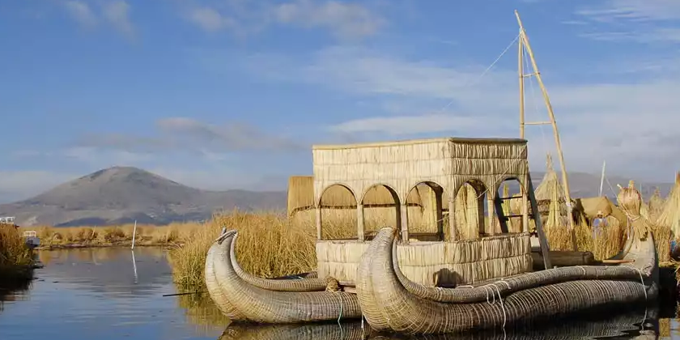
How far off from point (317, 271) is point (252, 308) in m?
1.89

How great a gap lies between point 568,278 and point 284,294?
12.7 ft

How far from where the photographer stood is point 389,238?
11.1 metres

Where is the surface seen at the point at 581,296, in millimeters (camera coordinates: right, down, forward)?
(3259, 1709, 13458)

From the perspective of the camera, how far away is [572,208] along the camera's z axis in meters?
23.3

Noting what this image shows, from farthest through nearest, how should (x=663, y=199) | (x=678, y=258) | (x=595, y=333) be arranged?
(x=663, y=199), (x=678, y=258), (x=595, y=333)

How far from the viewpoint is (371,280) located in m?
11.1

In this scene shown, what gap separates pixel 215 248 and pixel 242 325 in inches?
50.1

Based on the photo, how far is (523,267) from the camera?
14.0 m

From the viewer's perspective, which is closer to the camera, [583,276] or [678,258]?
[583,276]

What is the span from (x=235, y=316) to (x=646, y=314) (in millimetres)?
6111

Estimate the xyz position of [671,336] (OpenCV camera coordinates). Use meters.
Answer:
(4.06, 2.03, 12.18)

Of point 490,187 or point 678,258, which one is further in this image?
point 678,258

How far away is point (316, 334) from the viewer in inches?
496

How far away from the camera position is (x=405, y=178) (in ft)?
43.5

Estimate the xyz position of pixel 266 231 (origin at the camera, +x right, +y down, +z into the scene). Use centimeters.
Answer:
(-145, 123, 1991)

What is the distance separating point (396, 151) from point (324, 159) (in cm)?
110

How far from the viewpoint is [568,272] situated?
13692 millimetres

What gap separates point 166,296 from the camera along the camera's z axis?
18498 mm

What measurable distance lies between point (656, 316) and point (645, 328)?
154 centimetres

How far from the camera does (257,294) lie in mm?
12824

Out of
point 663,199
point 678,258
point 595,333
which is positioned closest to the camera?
point 595,333

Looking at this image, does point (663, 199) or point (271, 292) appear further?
point (663, 199)
